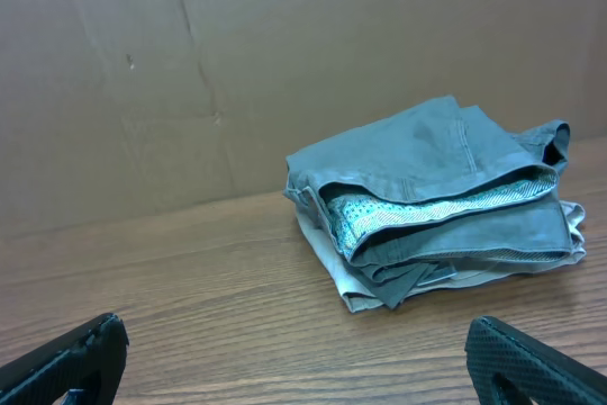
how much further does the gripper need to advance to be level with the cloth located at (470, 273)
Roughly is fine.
Close to 205 millimetres.
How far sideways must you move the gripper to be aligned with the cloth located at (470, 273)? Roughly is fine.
Probably 159 millimetres to the right.
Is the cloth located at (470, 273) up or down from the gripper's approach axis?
The gripper should go down.
